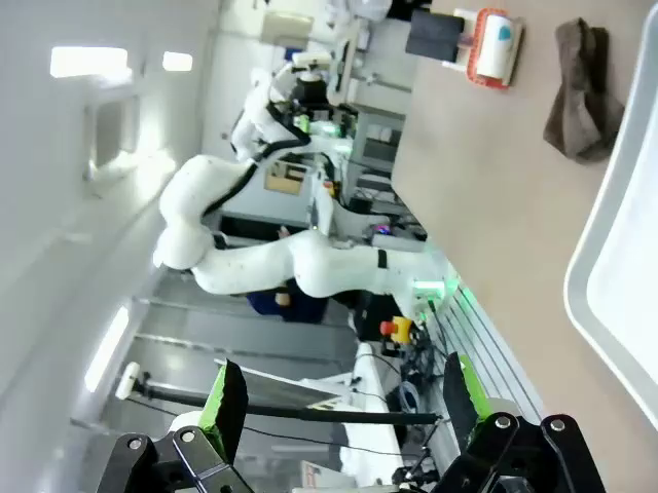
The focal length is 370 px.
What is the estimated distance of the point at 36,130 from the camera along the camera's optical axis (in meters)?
1.589

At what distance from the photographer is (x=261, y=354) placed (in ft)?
12.453

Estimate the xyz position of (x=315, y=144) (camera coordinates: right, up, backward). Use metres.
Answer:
(-0.088, 0.681, -2.255)

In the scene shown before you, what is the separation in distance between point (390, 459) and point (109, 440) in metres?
2.531

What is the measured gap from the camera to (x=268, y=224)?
5.831m

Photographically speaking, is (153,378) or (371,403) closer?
(371,403)

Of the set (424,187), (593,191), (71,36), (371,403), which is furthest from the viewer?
(71,36)

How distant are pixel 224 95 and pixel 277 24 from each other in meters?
1.267

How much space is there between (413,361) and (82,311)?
2.582m

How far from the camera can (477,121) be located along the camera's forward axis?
60.5 centimetres

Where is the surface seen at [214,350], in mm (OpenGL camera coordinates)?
(-1151, -963, -3575)

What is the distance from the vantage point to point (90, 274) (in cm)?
256.3

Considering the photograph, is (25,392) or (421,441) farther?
(25,392)

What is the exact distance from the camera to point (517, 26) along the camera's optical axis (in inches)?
17.75

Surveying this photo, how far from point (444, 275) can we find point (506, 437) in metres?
0.869

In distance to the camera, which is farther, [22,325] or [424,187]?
[22,325]

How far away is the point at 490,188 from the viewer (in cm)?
55.5

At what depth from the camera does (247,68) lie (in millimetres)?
4782

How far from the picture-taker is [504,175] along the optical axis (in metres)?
0.521

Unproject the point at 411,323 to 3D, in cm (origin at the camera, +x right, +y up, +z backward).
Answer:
(23.5, -19.5, -104.6)

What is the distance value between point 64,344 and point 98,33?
2203mm

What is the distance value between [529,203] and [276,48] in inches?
205.12

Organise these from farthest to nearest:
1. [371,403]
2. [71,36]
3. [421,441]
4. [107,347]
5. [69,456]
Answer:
[107,347] → [69,456] → [71,36] → [371,403] → [421,441]
